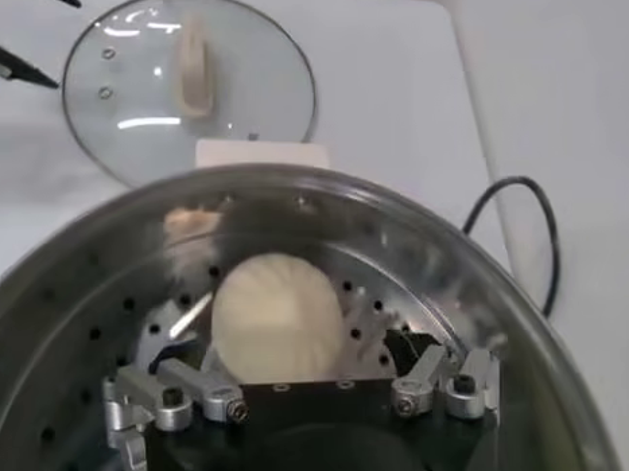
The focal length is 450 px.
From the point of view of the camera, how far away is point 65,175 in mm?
415

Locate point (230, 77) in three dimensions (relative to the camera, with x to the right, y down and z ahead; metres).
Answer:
(-0.093, -0.175, 0.487)

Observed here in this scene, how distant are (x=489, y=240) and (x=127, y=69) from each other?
16.69 inches

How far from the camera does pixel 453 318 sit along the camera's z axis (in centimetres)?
26.8

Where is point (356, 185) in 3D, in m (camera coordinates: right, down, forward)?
(0.021, -0.026, 0.231)

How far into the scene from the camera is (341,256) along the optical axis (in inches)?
10.94

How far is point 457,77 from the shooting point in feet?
1.81

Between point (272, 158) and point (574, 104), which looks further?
point (574, 104)

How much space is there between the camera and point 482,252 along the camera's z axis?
0.749ft

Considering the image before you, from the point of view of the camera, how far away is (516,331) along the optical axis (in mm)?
223

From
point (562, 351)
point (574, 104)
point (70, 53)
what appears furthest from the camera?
point (574, 104)

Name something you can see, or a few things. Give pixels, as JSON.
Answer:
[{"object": "bun", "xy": [274, 312]}]

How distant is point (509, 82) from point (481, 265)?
0.39 metres

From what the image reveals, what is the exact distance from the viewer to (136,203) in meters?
0.23

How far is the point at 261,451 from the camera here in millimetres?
129

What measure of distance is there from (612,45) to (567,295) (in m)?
0.36

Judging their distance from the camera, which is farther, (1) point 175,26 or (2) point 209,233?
(1) point 175,26

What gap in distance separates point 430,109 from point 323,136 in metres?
0.14
